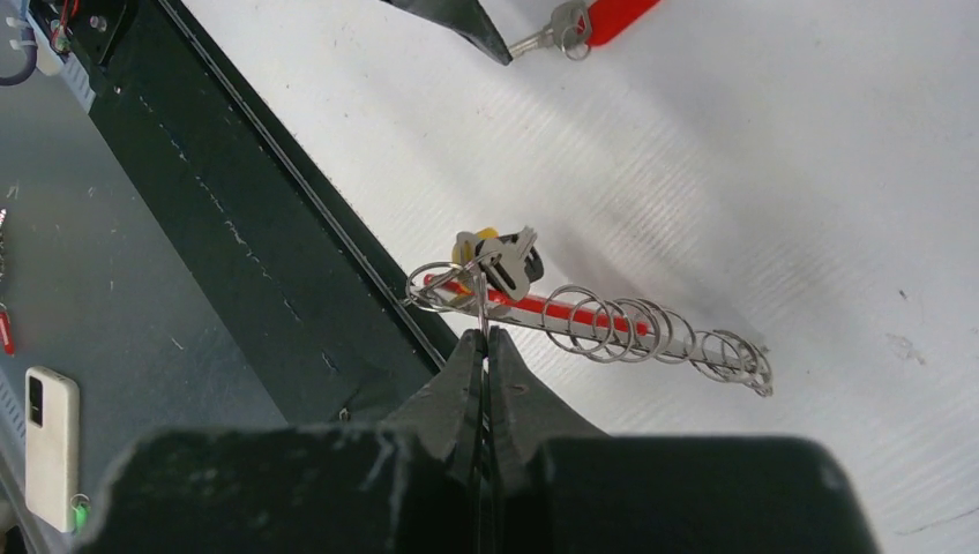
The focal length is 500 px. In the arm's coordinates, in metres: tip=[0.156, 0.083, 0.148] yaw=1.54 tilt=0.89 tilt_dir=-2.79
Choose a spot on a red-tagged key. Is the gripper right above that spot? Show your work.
Red-tagged key: pixel (613, 22)
Where the gripper would land: (593, 297)
Offset right in the picture: about 0.010 m
Offset up in the picture: about 0.143 m
Picture right, in the arm's axes = (cos(yaw), sin(yaw)) = (cos(1.54), sin(1.54)) = (0.031, 1.000)
Picture up, in the arm's axes = (-sin(yaw), cos(yaw)) = (-1.000, 0.031)
Move = offset right * picture right + offset up * picture up = 0.010 * (0.031, 1.000) + 0.143 * (-1.000, 0.031) = (-0.143, 0.014) m
New position = tip + move = (0.156, 0.083) + (-0.143, 0.014) = (0.013, 0.097) m
Length of the move = sqrt((-0.143)^2 + 0.014^2) = 0.144 m
Lined up (within 0.02 m)? 0.144 >= 0.02, so no
